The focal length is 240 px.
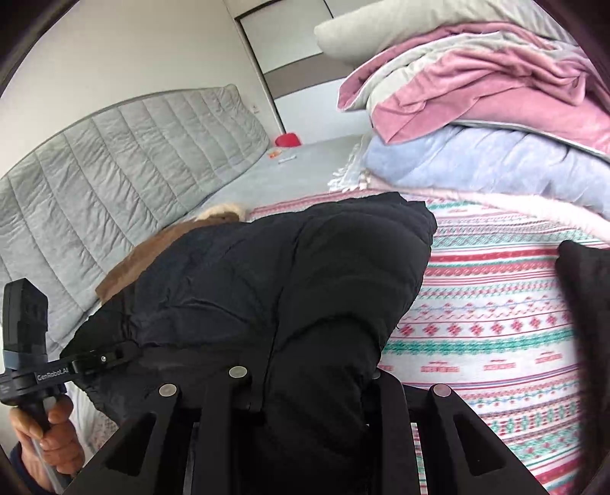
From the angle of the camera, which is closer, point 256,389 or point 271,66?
point 256,389

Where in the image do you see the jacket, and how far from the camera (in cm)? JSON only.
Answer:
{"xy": [286, 274], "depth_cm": 13.4}

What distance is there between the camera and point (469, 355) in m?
0.183

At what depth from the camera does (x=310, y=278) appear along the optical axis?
12.0cm

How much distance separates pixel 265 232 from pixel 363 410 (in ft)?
0.399

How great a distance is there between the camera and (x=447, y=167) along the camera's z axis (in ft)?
1.236

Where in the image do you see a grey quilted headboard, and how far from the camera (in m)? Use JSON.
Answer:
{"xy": [114, 160], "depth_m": 0.621}

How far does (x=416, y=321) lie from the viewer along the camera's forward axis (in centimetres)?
23.9

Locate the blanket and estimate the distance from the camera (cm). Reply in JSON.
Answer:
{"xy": [496, 324], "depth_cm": 19.2}

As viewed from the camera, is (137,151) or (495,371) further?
(137,151)

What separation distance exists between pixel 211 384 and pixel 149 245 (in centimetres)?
62.2

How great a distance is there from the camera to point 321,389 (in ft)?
0.263

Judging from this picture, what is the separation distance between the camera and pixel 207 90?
1.075 meters

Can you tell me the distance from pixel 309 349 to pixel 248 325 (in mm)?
44

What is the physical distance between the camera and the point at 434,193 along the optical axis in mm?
443

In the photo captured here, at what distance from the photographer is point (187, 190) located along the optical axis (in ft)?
3.018

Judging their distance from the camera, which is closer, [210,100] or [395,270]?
[395,270]

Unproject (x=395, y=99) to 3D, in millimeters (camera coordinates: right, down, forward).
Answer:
(169, -314, 340)

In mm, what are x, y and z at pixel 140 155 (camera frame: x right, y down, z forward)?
(-683, -459, 723)

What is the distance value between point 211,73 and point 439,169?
172.0 centimetres
